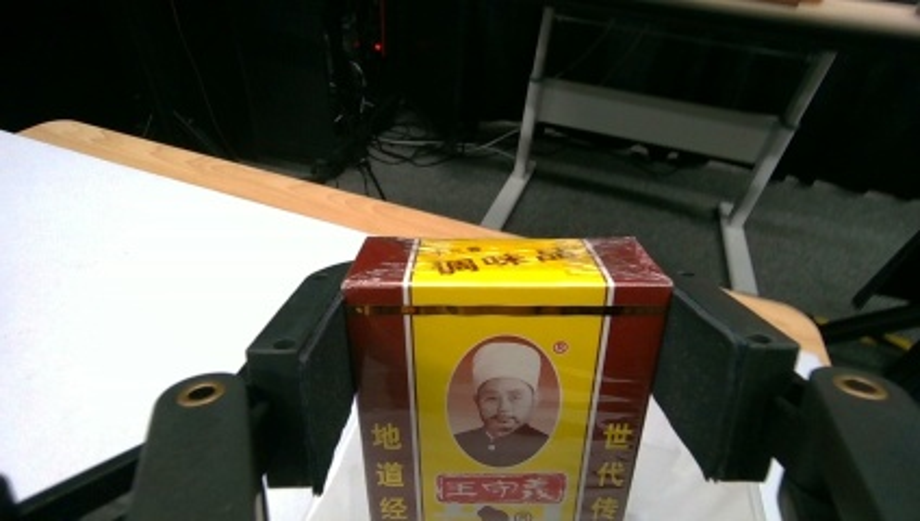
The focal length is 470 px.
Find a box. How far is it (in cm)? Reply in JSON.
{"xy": [506, 328], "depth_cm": 8.6}
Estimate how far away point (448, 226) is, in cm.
43.0
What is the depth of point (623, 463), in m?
0.098
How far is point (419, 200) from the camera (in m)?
1.621
